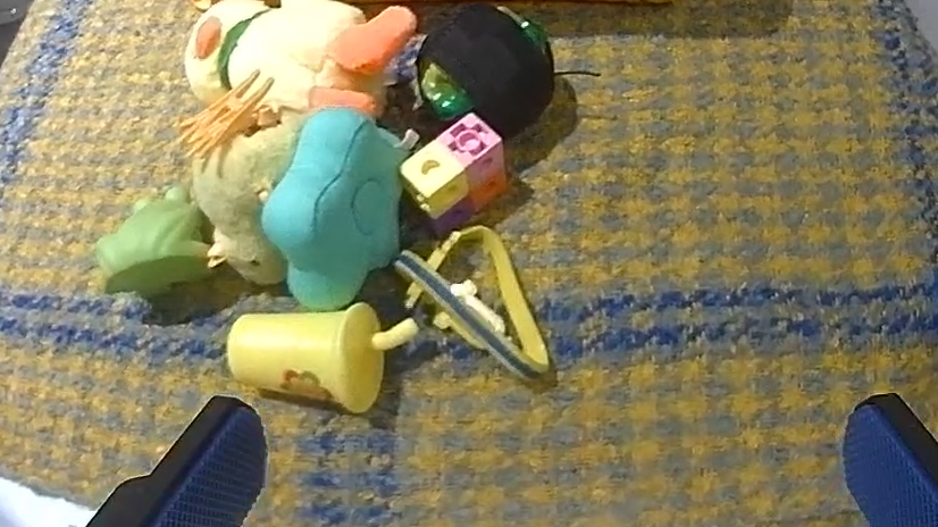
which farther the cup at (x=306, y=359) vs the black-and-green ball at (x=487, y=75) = black-and-green ball
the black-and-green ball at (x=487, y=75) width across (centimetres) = 5.9
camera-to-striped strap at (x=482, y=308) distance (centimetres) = 27.8
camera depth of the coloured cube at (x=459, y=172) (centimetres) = 27.4
